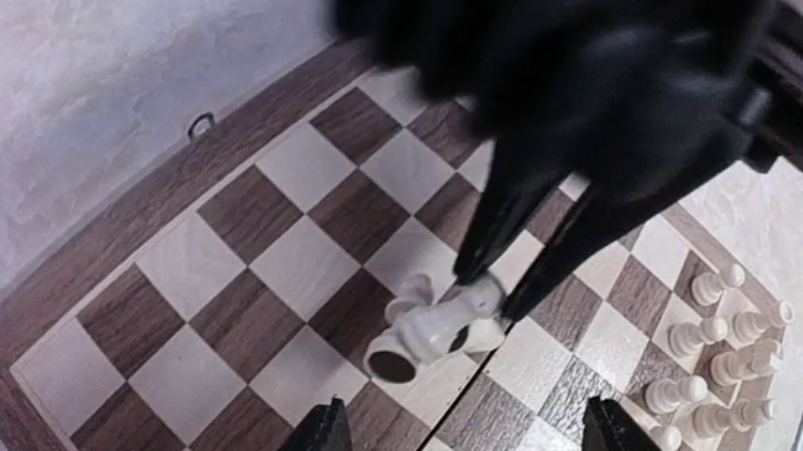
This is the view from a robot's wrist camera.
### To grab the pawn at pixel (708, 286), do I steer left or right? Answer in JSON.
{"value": "right"}

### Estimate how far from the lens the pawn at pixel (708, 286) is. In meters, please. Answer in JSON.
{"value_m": 0.230}

